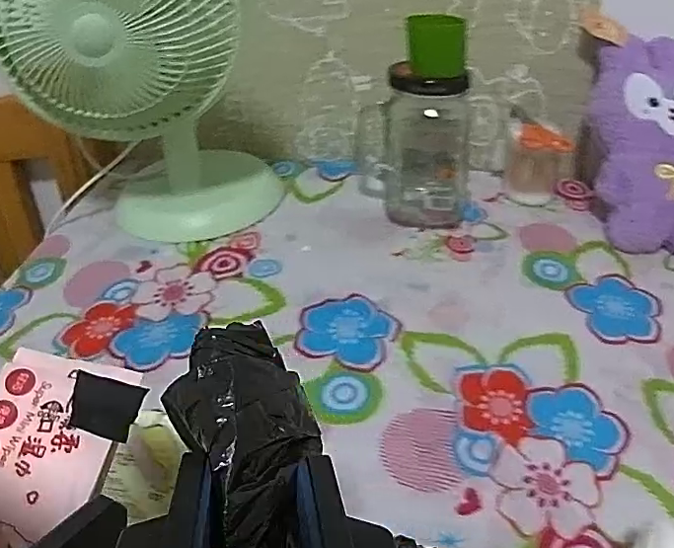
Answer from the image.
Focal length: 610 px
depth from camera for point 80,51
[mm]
397 mm
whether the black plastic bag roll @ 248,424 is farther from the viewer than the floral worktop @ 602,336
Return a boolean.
False
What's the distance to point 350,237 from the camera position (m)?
0.541 m
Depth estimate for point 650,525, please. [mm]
252 mm
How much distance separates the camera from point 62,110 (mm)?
445 mm
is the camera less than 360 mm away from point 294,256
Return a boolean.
False
